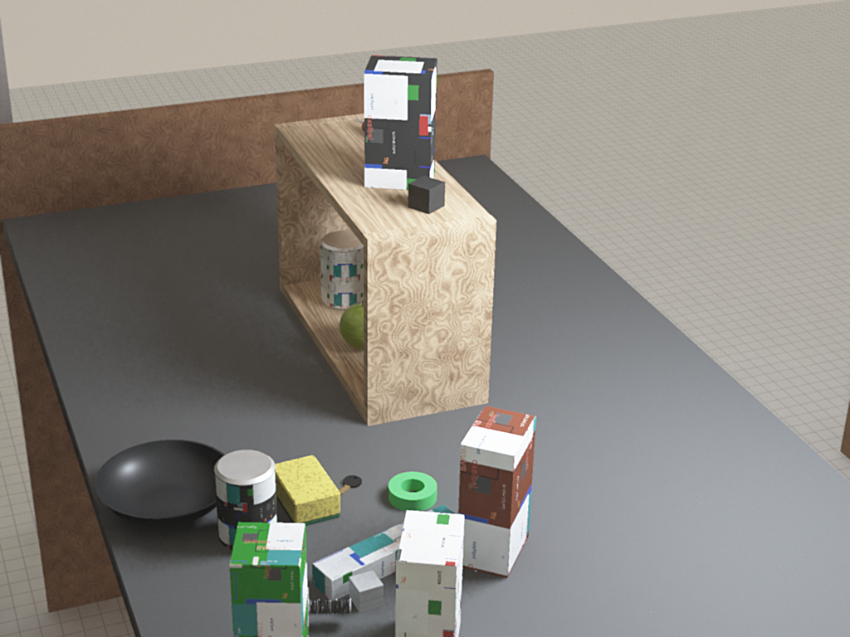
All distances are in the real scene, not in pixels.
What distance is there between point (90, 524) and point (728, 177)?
298.8cm

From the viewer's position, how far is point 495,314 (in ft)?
7.81

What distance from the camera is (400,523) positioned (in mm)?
1826

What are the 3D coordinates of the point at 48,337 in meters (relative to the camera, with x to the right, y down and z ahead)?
(-0.587, 0.030, 2.288)

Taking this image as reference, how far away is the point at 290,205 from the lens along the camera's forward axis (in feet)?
7.74

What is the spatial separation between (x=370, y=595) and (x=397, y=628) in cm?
12.1

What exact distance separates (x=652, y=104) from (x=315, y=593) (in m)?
4.43

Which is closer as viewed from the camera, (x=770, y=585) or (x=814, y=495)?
(x=770, y=585)

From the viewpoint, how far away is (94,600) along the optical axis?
313.1 cm

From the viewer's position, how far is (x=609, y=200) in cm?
505.1

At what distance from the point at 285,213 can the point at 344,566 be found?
781mm

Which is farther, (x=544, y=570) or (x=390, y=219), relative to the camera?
(x=390, y=219)

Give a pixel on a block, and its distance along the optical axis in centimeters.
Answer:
[426, 195], 200.4 centimeters

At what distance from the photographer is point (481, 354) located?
6.879 feet

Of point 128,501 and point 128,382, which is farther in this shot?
point 128,382

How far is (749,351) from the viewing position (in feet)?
13.59

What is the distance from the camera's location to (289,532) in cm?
153.7

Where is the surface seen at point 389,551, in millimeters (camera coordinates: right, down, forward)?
(-43, 283, 1775)
